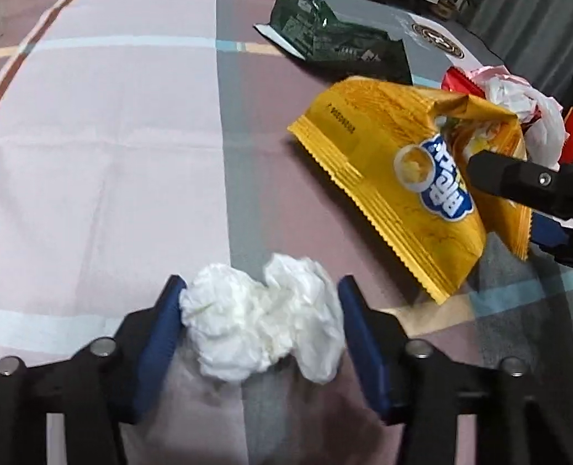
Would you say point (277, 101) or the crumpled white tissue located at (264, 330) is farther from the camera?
point (277, 101)
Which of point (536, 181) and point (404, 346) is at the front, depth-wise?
point (404, 346)
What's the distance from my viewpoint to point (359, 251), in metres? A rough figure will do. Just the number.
0.16
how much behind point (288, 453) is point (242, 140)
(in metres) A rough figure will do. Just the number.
0.07
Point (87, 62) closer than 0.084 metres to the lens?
no
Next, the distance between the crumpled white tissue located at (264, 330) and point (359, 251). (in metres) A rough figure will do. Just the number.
0.08
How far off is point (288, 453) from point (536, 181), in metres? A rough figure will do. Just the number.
0.14
